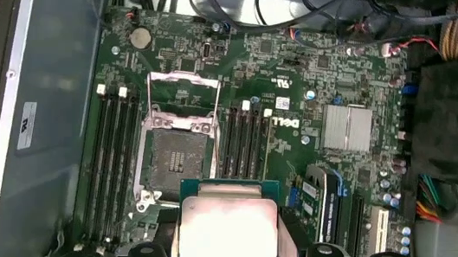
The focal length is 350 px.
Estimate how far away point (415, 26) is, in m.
0.334
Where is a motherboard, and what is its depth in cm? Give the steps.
Position in the image: (196, 99)
Opposite edges: (86, 128), (398, 154)
Size in pixels = sqrt((398 - 86)**2 + (154 - 128)**2) = 313 px
True size ~ 30.4 cm
Depth = focal length * true size / size in pixels = 350 * 30.4 / 313 = 34.0 cm
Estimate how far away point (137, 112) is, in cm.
33.0
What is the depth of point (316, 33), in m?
0.343
